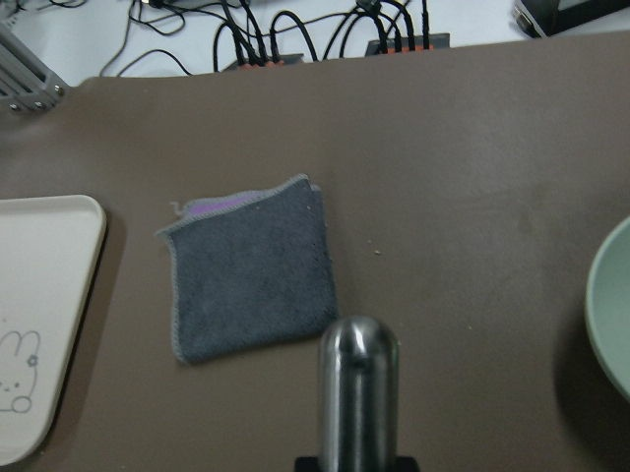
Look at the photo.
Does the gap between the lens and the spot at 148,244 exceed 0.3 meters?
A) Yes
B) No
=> A
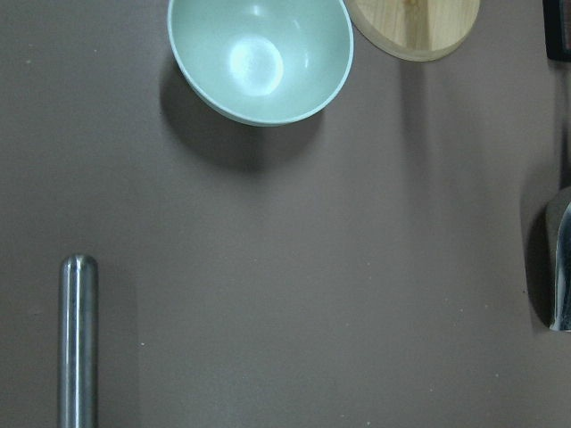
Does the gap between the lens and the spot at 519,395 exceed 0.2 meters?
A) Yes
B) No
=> A
